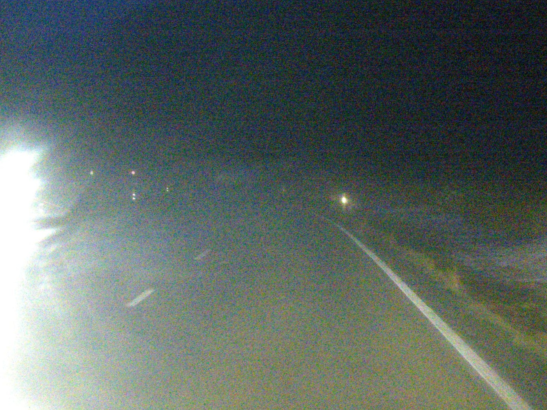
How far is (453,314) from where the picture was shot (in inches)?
615

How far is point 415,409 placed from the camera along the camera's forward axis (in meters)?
9.30

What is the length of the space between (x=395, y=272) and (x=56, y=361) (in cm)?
1181

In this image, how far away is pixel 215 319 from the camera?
15.5 metres

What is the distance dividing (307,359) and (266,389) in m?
1.36

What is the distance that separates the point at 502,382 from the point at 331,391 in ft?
4.47

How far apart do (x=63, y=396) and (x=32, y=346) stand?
298 centimetres

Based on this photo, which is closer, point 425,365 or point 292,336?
point 425,365

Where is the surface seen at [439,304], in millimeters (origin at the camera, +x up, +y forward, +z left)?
(-1237, 16892, -2076)

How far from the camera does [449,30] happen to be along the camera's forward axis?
45.0 meters

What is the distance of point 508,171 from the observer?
43.9 metres

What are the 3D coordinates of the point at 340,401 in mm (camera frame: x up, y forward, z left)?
(-1359, 9433, -468)

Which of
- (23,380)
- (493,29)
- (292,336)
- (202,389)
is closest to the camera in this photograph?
(202,389)

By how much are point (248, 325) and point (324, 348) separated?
223 cm

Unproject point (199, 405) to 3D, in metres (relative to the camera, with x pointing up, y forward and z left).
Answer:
(-1.39, 9.47, 0.51)

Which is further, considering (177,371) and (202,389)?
(177,371)

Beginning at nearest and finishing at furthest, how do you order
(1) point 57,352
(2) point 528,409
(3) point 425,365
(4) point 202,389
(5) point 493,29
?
1. (2) point 528,409
2. (4) point 202,389
3. (3) point 425,365
4. (1) point 57,352
5. (5) point 493,29

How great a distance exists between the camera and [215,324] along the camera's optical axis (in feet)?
48.8

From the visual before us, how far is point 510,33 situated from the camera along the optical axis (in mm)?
41292

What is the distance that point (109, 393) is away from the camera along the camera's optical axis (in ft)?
33.0

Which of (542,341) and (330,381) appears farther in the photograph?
(542,341)

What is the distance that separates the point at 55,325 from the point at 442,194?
46.9 meters

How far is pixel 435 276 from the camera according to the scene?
66.2 feet
